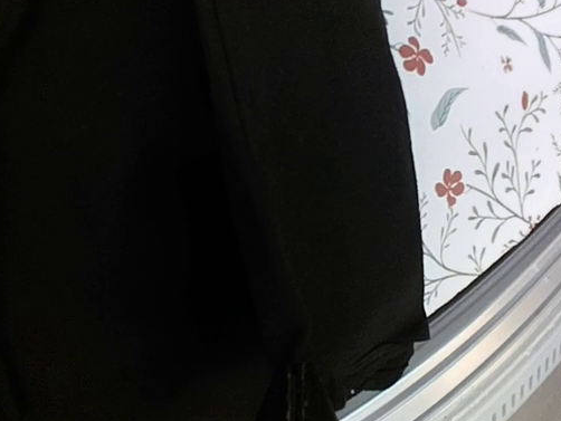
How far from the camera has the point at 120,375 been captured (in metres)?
0.125

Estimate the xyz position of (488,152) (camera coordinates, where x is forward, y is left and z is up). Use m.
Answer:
(0.175, -0.108, 0.029)

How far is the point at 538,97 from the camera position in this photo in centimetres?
18.6

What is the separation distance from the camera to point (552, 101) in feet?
0.633

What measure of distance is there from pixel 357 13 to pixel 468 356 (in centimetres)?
19.4

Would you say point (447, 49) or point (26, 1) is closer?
point (26, 1)

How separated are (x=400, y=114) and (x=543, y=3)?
157 millimetres

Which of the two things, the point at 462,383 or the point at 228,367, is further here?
the point at 462,383

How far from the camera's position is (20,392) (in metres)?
0.111

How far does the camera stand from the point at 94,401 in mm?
122

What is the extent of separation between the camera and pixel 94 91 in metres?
0.106

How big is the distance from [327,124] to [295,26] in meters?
0.037

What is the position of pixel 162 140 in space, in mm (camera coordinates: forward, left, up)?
(118, 38, 22)

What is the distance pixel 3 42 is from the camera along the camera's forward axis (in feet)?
0.291

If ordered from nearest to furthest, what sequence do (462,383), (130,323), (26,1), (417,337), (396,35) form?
(26,1) < (130,323) < (396,35) < (417,337) < (462,383)

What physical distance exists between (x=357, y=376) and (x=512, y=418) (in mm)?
190

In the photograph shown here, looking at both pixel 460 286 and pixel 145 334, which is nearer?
pixel 145 334

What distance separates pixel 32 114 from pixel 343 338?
0.460 feet

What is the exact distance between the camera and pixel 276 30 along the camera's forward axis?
0.120 meters

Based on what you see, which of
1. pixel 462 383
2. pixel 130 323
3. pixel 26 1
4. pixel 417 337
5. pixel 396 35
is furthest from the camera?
pixel 462 383

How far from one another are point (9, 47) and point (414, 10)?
16.0cm

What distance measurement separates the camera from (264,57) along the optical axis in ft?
0.394

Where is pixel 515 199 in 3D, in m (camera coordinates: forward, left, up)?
(0.189, -0.134, 0.005)
